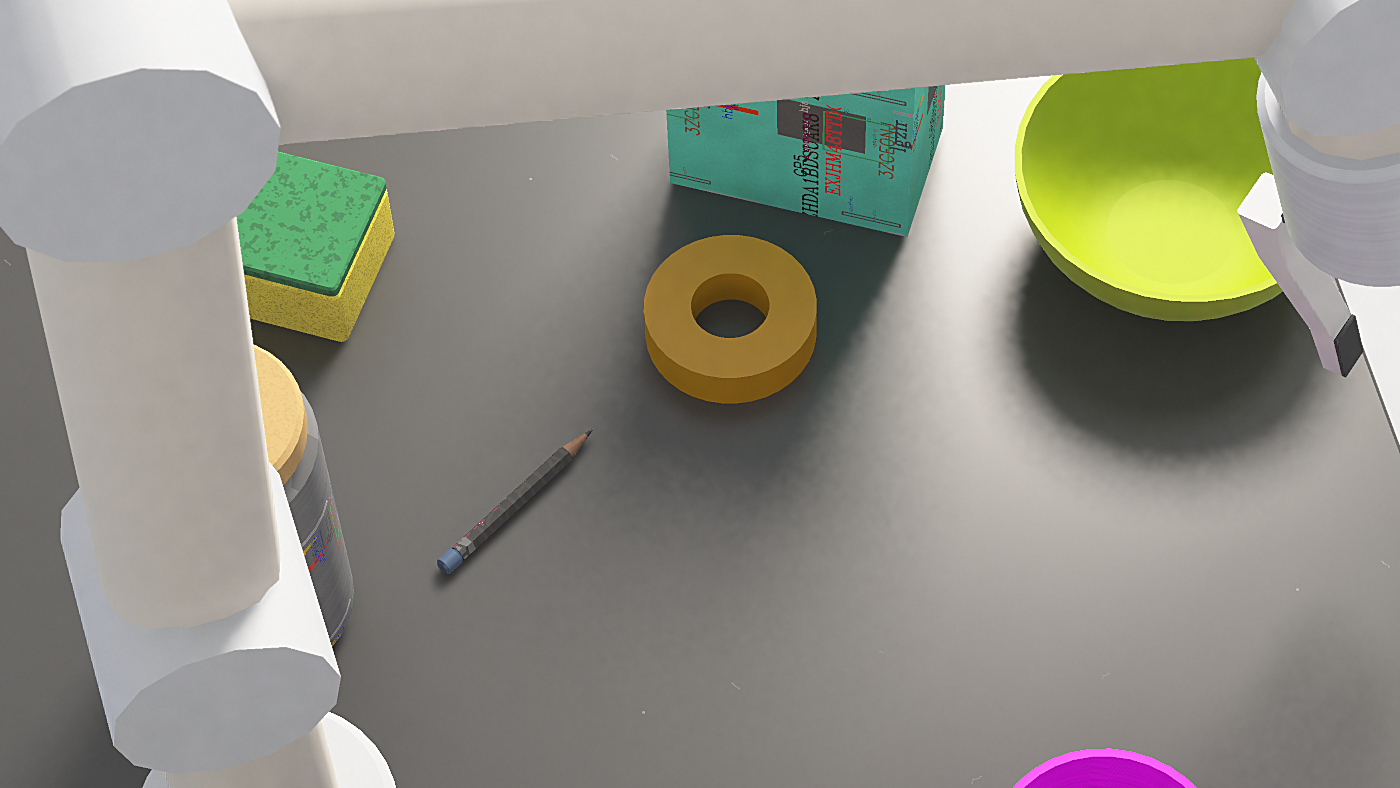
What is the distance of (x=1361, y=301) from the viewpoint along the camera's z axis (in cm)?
229.8

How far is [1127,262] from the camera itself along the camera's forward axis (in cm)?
135.2

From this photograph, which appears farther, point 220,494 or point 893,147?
point 893,147

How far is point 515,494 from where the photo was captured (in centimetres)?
129.5

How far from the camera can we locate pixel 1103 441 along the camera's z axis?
131.0 cm

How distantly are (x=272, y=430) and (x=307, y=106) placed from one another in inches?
13.57

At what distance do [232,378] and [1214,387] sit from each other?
1.718 ft

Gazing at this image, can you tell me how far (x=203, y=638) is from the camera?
3.318 ft

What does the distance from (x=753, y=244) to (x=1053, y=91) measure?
0.457ft

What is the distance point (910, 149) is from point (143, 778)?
0.39m

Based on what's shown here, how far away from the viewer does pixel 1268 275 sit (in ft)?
4.38

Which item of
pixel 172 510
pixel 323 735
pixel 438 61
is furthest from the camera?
pixel 323 735

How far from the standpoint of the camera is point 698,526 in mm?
1293

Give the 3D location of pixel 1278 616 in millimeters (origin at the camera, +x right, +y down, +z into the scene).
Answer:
(224, 86, 1265)

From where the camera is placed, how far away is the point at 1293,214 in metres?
1.07

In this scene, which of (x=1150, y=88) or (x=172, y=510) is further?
(x=1150, y=88)

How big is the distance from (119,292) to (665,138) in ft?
1.82

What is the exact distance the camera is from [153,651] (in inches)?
39.91

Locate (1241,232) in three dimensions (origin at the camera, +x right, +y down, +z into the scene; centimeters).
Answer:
(22.5, -6.7, 135.8)

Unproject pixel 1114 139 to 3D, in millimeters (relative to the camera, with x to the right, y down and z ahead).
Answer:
(175, -107, 1375)

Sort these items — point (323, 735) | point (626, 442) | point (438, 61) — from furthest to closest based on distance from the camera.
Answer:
1. point (626, 442)
2. point (323, 735)
3. point (438, 61)

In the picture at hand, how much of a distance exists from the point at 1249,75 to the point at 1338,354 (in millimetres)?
184
